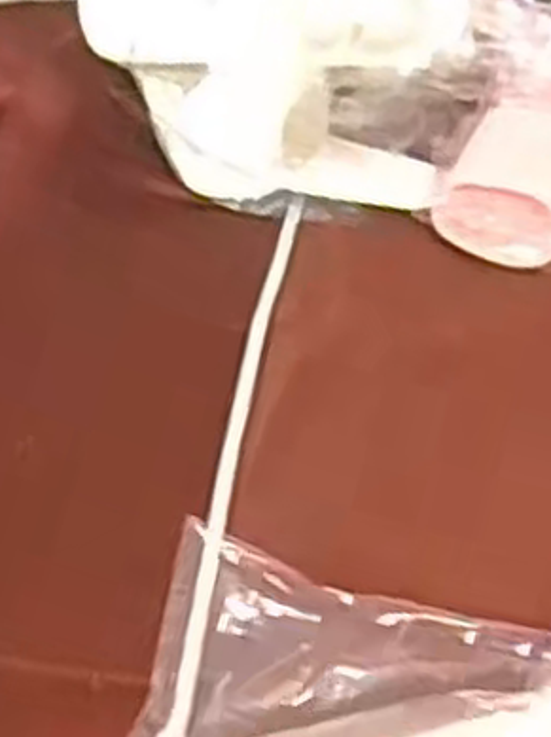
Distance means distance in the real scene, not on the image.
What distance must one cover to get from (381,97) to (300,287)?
0.181m

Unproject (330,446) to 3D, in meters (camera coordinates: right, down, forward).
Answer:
(0.033, 0.046, 0.773)

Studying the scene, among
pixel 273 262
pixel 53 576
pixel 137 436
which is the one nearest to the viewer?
pixel 53 576

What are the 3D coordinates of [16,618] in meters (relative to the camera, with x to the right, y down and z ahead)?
(-0.133, 0.129, 0.670)

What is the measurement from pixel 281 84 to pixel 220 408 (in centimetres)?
28.6

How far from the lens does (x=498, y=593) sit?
0.716 meters

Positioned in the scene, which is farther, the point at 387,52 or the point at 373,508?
the point at 387,52

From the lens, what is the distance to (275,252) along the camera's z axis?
90.5 centimetres

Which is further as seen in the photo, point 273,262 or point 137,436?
point 273,262

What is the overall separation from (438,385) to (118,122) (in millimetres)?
354

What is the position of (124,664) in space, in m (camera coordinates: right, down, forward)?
(-0.077, 0.151, 0.661)

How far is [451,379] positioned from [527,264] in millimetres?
117

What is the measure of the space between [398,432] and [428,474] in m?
0.034

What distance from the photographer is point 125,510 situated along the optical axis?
2.380ft

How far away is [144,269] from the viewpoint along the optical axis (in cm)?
88.3

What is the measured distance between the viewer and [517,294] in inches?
34.09

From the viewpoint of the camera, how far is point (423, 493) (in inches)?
29.81

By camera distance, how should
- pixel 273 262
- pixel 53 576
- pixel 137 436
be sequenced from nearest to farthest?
pixel 53 576 → pixel 137 436 → pixel 273 262

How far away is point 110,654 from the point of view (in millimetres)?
664

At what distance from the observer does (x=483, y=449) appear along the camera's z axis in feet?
2.567

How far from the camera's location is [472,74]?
0.981 m

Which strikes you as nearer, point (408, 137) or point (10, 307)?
point (10, 307)

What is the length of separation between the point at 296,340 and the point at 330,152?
0.190 m
